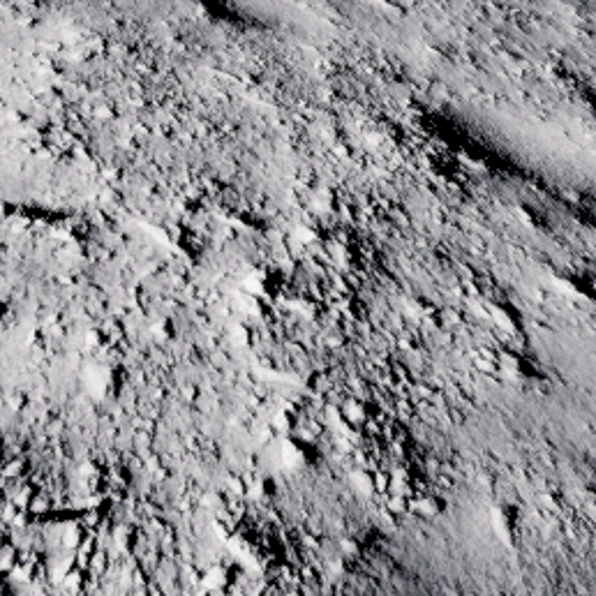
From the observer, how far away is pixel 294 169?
100 inches

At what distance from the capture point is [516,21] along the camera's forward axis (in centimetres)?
430

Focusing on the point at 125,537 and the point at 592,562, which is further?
the point at 592,562

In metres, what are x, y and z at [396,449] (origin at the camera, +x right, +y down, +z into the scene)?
(0.23, 0.34, 1.78)

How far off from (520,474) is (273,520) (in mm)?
625

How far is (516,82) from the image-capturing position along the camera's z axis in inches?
142

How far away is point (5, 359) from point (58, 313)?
18cm

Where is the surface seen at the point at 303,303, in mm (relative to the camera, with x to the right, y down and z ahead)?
(18, 5, 2070)

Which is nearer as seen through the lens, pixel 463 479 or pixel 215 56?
pixel 463 479

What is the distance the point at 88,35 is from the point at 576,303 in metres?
2.13

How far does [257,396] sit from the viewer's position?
180 cm

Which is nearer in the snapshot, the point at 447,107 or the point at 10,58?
the point at 10,58

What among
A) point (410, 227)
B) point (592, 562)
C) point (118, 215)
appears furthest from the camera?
point (410, 227)

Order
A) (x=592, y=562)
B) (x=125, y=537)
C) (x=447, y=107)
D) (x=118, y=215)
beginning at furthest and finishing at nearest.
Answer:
(x=447, y=107)
(x=118, y=215)
(x=592, y=562)
(x=125, y=537)

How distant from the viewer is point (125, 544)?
58.3 inches

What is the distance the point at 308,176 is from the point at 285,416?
1035 mm

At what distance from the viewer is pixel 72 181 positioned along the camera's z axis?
2.23m

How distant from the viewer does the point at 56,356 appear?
5.76ft

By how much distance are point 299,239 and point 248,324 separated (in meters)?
0.42

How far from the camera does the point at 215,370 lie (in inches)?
72.1

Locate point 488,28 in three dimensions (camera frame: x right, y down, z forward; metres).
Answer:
(1.11, -1.57, 4.09)

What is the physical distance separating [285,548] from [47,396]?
0.61 meters

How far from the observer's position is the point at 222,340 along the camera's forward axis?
1.90 m
